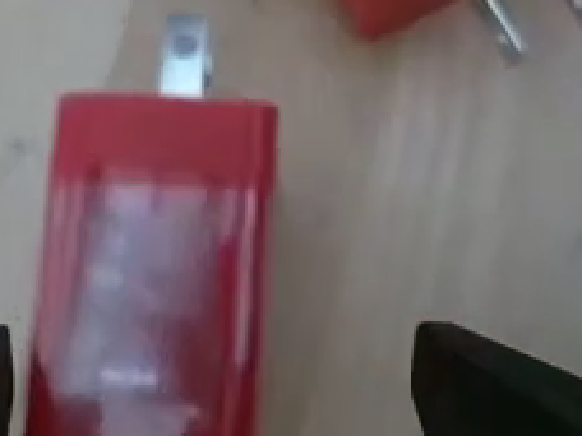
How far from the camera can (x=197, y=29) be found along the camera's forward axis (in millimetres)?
144

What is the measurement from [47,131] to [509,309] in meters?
0.082

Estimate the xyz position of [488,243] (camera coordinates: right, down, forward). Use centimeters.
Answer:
(3.0, 0.4, 14.0)

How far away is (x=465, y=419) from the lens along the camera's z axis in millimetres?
98

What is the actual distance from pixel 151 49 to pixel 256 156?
5.0 centimetres

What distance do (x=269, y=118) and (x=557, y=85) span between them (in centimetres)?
6.1

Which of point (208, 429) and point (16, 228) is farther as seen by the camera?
point (16, 228)

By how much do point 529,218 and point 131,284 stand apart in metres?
0.070

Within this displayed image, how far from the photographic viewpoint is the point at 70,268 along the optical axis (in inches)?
3.98

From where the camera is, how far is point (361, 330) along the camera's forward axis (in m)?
0.137

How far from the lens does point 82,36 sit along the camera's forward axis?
144 millimetres

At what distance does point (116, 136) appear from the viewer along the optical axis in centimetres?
10.4

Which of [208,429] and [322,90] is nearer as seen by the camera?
[208,429]

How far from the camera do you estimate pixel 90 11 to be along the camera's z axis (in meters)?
0.145

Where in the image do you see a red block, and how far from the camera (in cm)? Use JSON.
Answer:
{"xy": [146, 365], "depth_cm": 9.9}

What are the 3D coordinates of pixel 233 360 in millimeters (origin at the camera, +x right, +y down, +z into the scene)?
(-7, 17, 100)

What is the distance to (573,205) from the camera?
0.141 metres
